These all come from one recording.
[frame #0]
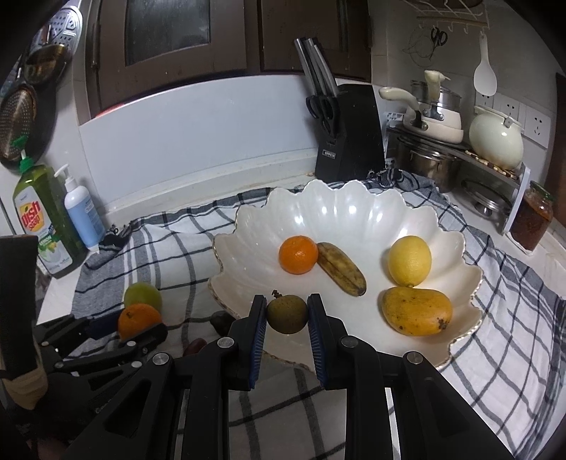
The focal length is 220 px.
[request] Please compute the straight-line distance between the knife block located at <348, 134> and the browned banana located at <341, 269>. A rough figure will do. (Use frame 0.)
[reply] The direct distance between the knife block located at <348, 134> and the browned banana located at <341, 269> works out to 30 cm.
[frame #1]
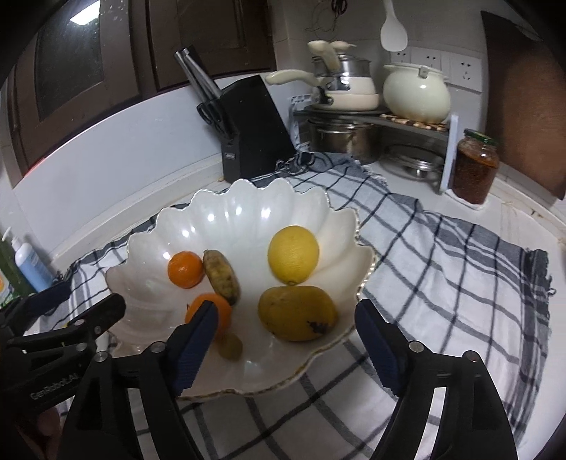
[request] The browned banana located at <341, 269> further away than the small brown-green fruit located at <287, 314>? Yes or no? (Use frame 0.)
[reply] Yes.
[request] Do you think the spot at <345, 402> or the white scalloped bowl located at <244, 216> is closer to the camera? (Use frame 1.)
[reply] For the spot at <345, 402> versus the white scalloped bowl located at <244, 216>, closer to the camera is the spot at <345, 402>.
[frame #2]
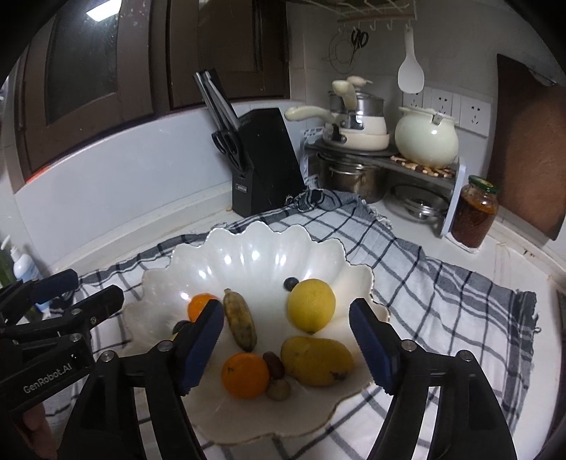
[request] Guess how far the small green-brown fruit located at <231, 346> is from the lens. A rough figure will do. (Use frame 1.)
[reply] The distance from the camera to the small green-brown fruit located at <231, 346> comes out to 16 cm.
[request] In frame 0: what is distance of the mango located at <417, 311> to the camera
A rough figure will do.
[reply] The mango located at <417, 311> has a depth from the camera of 16 cm.
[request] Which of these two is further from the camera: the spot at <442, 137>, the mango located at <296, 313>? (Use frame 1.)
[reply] Of the pair the spot at <442, 137> and the mango located at <296, 313>, the one farther out is the spot at <442, 137>.
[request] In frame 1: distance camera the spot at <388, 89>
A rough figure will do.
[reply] The z-distance from the camera to the spot at <388, 89> is 34 cm.
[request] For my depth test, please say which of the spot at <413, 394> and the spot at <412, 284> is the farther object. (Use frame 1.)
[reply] Of the spot at <413, 394> and the spot at <412, 284>, the camera is farther from the spot at <412, 284>.
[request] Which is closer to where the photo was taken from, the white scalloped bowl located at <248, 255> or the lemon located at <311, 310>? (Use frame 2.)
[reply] From the camera's viewpoint, the closer of the white scalloped bowl located at <248, 255> and the lemon located at <311, 310> is the lemon.
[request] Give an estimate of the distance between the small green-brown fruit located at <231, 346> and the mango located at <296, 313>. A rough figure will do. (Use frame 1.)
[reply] Straight-line distance, the small green-brown fruit located at <231, 346> to the mango located at <296, 313>: 6 cm.
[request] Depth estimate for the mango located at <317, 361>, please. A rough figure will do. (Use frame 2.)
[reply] The mango located at <317, 361> has a depth from the camera of 17 cm.
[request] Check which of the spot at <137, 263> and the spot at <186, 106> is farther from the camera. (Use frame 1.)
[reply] Comparing the spot at <137, 263> with the spot at <186, 106>, the object at greater depth is the spot at <186, 106>.
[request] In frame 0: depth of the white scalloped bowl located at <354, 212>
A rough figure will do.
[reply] The camera is separated from the white scalloped bowl located at <354, 212> by 31 cm.
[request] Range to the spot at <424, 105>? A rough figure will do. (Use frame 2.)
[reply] The depth of the spot at <424, 105> is 41 cm.
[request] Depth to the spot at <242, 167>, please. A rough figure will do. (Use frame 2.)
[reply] The estimated depth of the spot at <242, 167> from the camera is 41 cm.
